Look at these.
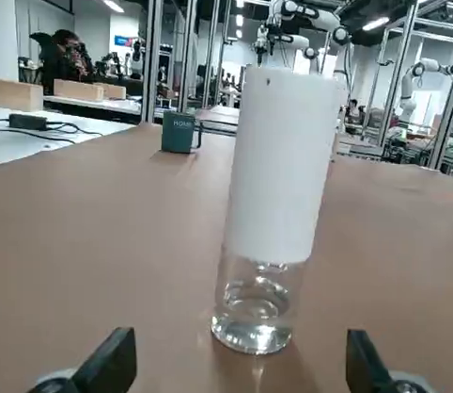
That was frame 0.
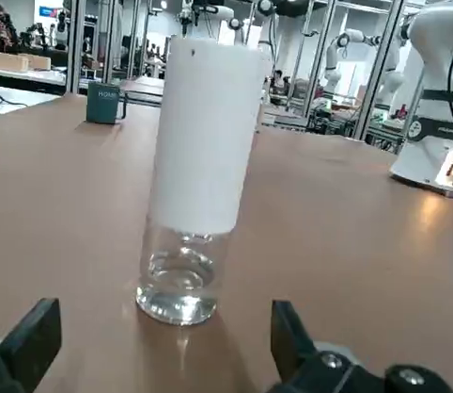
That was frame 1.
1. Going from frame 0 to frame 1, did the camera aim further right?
Yes.
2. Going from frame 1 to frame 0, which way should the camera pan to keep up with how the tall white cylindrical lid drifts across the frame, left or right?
Right.
